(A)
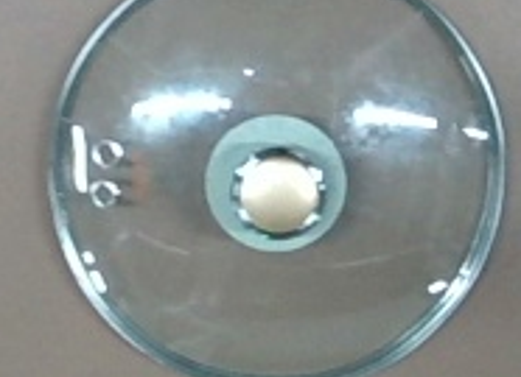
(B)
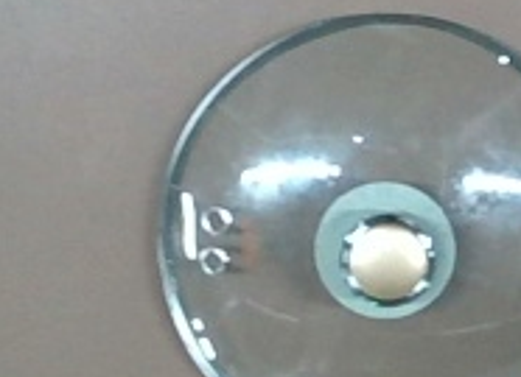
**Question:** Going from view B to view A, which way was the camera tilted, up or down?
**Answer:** down

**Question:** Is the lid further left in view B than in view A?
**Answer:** no

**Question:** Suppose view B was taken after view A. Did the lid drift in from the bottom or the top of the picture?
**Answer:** the top

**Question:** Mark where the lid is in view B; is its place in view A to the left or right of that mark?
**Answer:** left

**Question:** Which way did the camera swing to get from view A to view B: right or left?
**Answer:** left

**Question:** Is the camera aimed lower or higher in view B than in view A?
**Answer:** higher

